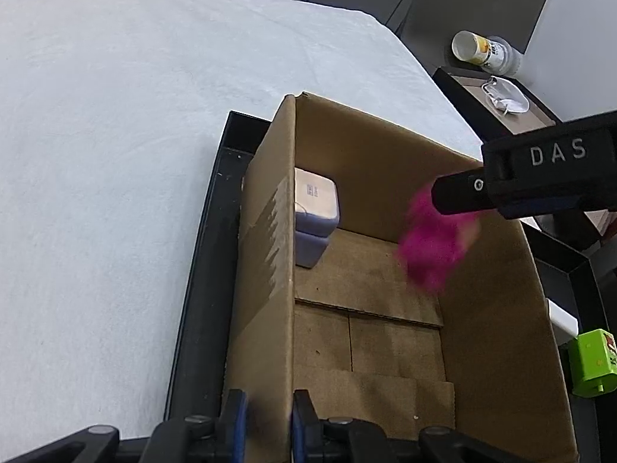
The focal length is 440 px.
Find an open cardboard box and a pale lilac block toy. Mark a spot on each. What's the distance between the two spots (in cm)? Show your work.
Open cardboard box: pixel (493, 314), depth ≈ 24.4 cm
Pale lilac block toy: pixel (315, 213), depth ≈ 24.5 cm
Gap across the image ≈ 12.4 cm
Depth gap = 24.5 - 24.4 = 0.1 cm
Total distance = √(gap across the image² + depth gap²) = √(12.4² + 0.1²) = 12.4 cm
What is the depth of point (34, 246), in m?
0.233
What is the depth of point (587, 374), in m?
0.319
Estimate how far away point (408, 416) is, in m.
0.248
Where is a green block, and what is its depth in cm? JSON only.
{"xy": [598, 361], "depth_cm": 31.6}
